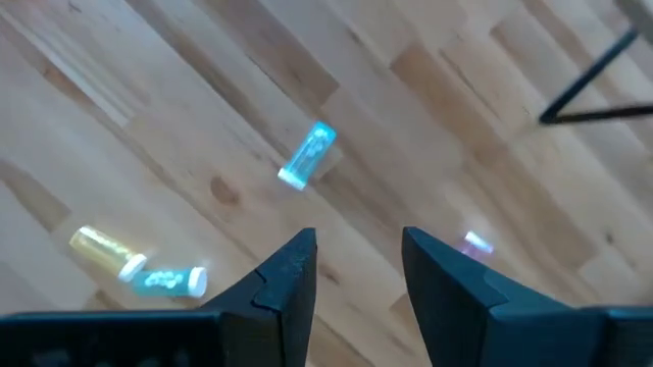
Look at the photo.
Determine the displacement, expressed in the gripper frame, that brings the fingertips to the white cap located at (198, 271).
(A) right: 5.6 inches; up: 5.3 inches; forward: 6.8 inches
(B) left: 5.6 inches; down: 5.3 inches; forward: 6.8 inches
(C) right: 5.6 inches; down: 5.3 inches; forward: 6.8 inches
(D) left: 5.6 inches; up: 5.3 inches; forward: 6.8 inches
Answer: B
